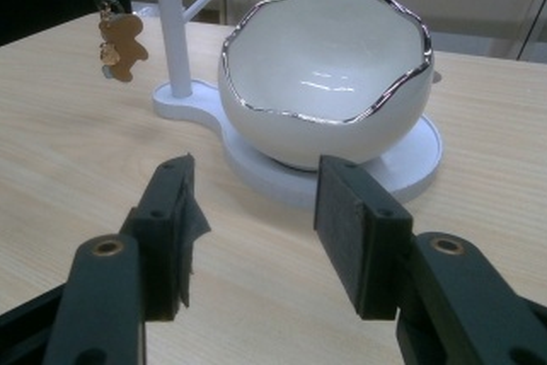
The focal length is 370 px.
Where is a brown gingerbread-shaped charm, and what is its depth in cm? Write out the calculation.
Pixel: (121, 26)
Edge pixels: (122, 15), (125, 81)
Size in the image = sqrt((125 - 122)^2 + (81 - 15)^2) = 66 px
Actual size: about 5.2 cm
Distance from the camera = focal length * actual size / size in the image = 370 * 5.2 / 66 = 29.2 cm
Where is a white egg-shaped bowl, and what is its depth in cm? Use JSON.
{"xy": [328, 67], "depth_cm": 28.1}
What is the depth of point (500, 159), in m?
0.28
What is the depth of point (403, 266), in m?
0.07
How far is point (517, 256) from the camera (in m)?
0.21
